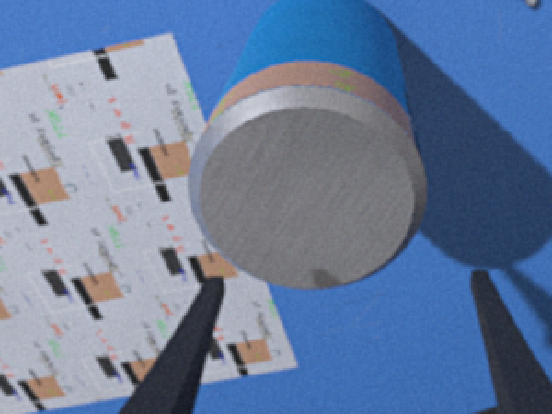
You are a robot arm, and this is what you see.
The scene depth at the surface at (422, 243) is 31.3 centimeters.
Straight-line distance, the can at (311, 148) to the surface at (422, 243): 17.7 centimeters.
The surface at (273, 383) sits 38.0 centimeters from the camera.
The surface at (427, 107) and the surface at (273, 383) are 20.4 centimeters apart.
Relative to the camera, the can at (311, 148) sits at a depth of 15.3 centimeters.
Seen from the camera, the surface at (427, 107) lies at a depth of 27.1 centimeters.
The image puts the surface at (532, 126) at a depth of 26.9 centimeters.
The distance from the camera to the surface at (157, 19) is 26.5 centimeters.
